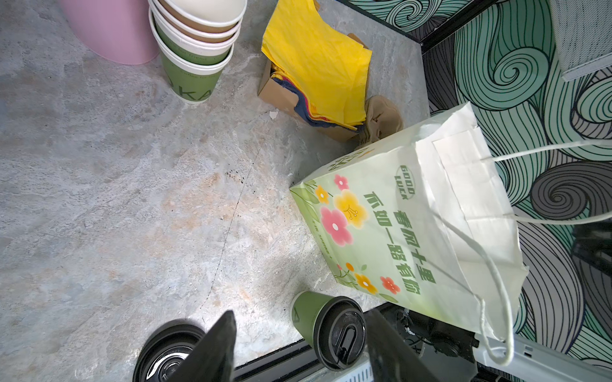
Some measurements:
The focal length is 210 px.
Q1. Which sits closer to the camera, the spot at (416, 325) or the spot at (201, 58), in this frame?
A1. the spot at (201, 58)

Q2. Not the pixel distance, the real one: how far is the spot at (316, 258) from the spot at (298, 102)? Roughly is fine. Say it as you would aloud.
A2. twenty-eight centimetres

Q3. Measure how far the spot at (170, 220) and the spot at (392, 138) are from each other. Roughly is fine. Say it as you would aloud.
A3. thirty-one centimetres

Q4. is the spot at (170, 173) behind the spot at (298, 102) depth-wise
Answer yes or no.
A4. no

